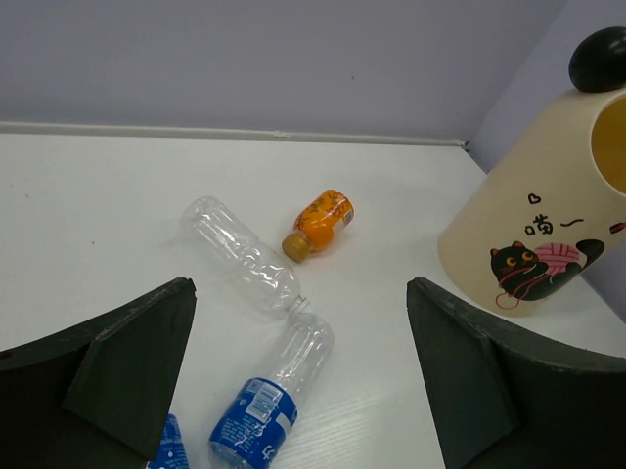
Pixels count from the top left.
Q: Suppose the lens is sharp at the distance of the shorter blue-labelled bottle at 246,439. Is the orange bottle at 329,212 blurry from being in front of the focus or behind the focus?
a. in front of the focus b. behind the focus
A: b. behind the focus
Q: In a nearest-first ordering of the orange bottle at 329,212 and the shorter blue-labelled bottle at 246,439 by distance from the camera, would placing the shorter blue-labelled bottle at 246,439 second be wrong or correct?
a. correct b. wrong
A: b. wrong
